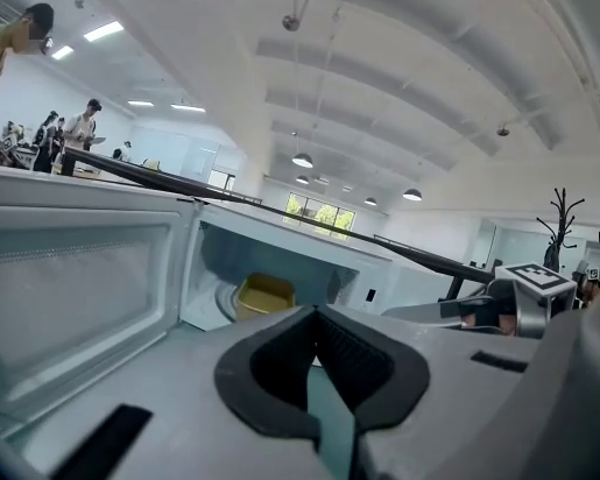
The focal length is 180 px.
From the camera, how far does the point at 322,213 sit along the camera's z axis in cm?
618.4

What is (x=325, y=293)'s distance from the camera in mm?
524

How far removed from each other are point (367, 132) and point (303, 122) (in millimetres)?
1769

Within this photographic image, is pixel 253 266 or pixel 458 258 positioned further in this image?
pixel 458 258

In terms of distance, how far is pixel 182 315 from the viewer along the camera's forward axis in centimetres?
29.0

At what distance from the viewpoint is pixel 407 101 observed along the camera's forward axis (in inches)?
97.67

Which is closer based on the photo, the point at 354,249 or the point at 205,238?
the point at 354,249

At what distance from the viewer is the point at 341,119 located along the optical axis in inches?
145.17

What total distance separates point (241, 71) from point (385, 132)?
11.668 feet

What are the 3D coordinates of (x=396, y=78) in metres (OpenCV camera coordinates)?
(1.692, -2.841, 2.089)

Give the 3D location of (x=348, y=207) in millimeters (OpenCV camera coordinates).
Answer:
(1754, -1139, 6063)

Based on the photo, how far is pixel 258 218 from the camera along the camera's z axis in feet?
0.849

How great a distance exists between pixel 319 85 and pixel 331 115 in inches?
37.51

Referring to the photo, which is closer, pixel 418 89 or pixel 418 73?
pixel 418 73

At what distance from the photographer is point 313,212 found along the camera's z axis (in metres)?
6.203

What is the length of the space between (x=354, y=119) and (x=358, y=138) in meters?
0.633

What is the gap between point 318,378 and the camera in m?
0.286
